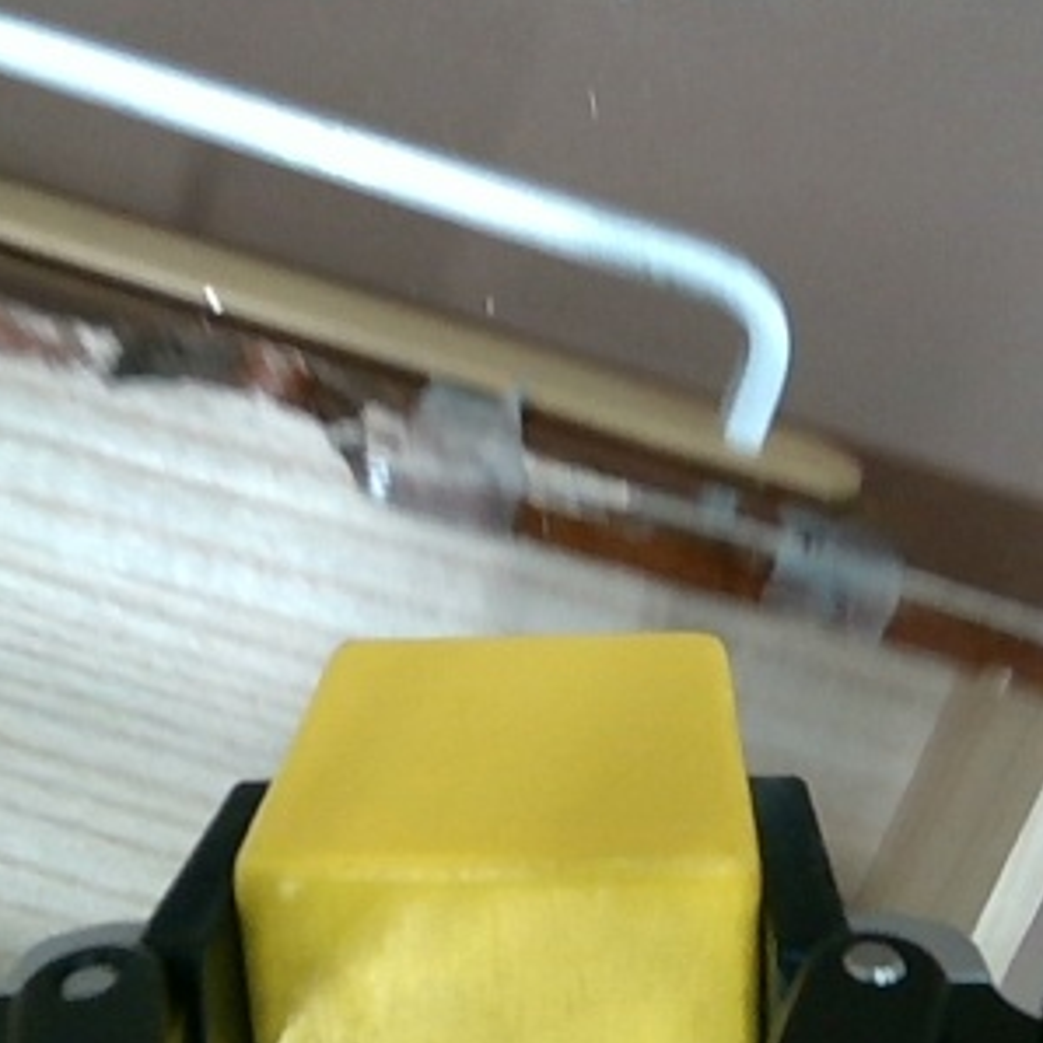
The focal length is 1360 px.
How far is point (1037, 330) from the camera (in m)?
0.395
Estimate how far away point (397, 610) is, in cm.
28.5
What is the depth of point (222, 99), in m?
0.227
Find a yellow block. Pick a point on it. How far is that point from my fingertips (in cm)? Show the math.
Where the fingertips would meet: at (518, 841), depth ≈ 16.4 cm
Yellow block: at (502, 866), depth ≈ 13.2 cm
Ahead = object depth - fingertip depth = 13.2 - 16.4 = -3.2 cm
Right of the fingertips ≈ 0.1 cm
Down from the fingertips ≈ -0.9 cm
Distance = √(ahead² + right² + down²) = √((-3.2)² + 0.1² + (-0.9)²) = 3.3 cm
